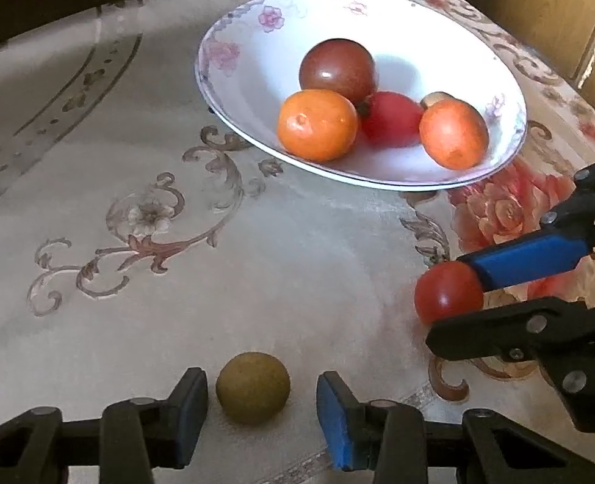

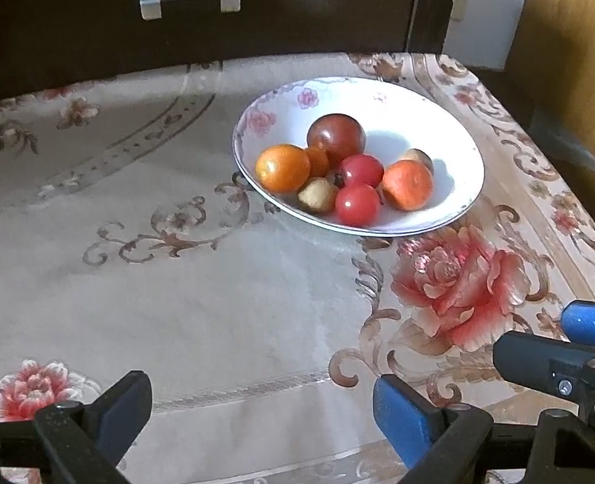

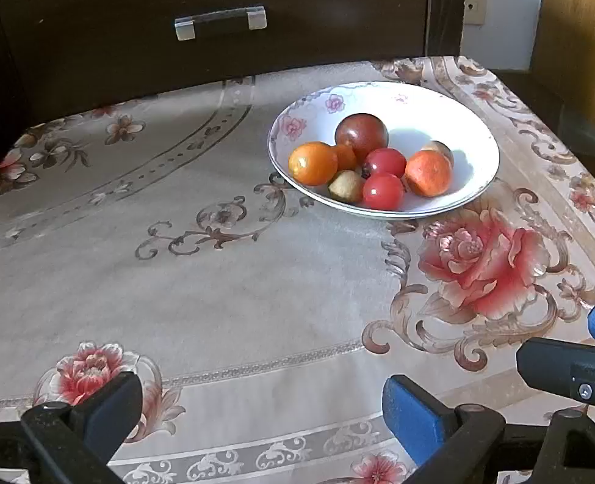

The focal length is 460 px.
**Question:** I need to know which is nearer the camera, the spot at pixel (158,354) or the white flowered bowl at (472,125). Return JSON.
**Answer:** {"result": "spot at pixel (158,354)"}

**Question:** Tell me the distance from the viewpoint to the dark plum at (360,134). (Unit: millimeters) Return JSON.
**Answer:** {"result_mm": 341}

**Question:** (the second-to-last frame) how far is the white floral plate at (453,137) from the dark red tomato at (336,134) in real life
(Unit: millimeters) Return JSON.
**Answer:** {"result_mm": 104}

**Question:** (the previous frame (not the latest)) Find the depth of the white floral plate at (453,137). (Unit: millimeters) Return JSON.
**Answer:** {"result_mm": 346}

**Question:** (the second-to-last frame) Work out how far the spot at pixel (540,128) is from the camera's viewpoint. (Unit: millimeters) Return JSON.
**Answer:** {"result_mm": 874}

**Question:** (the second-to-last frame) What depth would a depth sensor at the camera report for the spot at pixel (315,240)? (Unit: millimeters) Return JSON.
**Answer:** {"result_mm": 305}

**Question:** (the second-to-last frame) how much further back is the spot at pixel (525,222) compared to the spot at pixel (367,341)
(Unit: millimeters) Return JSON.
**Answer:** {"result_mm": 70}

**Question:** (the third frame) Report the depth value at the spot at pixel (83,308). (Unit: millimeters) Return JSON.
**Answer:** {"result_mm": 284}

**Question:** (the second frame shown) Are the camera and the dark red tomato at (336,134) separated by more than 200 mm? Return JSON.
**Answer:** {"result": true}

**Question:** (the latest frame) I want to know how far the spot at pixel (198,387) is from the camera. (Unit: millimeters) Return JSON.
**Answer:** {"result_mm": 245}

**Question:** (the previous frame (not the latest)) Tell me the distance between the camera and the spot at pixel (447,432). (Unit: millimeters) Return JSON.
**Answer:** {"result_mm": 91}

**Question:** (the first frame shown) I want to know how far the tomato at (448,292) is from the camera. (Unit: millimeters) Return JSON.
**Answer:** {"result_mm": 163}

